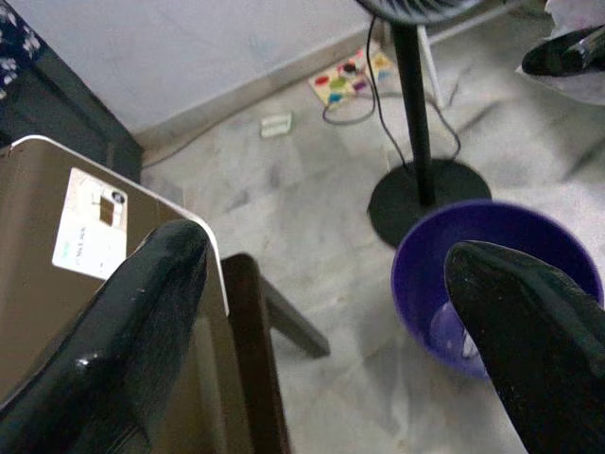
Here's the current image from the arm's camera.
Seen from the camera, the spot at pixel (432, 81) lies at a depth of 1045mm.
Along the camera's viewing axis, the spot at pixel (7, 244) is 228mm out.
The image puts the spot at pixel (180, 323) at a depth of 81mm.
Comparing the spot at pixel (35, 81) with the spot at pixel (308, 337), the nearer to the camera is the spot at pixel (308, 337).
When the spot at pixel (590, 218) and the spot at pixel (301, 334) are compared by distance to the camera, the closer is the spot at pixel (301, 334).
